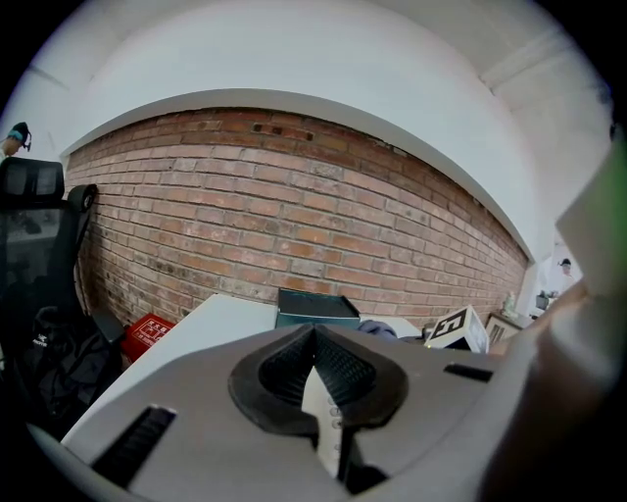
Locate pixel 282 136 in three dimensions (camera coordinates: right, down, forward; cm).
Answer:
(-11.0, -41.3, 45.1)

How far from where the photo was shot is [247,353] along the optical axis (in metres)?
0.060

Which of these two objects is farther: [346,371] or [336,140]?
[336,140]

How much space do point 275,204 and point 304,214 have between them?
10.2 centimetres

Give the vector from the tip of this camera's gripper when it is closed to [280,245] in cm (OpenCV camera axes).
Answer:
(-12.0, -7.1, 38.9)

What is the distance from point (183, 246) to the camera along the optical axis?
45.9cm

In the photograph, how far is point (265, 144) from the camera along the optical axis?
17.66 inches

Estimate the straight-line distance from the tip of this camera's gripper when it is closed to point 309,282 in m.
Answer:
0.420

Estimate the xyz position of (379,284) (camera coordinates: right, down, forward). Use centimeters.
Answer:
(26.7, 13.7, 55.9)

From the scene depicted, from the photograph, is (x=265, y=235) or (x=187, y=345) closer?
(x=187, y=345)

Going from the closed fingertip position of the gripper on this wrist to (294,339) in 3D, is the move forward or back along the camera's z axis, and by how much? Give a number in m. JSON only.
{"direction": "back", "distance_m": 0.030}

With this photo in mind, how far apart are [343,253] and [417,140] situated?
49.0 cm

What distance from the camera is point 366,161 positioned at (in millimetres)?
493

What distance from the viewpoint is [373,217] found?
52.3cm

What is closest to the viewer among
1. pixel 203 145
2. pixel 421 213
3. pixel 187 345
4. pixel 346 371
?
pixel 346 371

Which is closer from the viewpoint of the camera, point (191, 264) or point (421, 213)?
point (191, 264)

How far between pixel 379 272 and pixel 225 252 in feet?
1.910

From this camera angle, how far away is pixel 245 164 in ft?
1.479

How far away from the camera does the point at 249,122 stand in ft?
1.403

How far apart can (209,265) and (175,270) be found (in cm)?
16.9

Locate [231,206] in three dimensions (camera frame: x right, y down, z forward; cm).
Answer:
(-28.3, -15.5, 46.4)

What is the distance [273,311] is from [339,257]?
30.0cm

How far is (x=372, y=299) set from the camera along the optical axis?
563 mm

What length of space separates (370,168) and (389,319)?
630 millimetres

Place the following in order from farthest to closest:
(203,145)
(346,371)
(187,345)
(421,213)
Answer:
1. (421,213)
2. (203,145)
3. (187,345)
4. (346,371)

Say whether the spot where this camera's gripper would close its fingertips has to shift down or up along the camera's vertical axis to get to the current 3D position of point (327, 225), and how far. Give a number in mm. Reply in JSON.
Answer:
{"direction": "up", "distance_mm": 140}

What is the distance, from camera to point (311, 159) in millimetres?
473
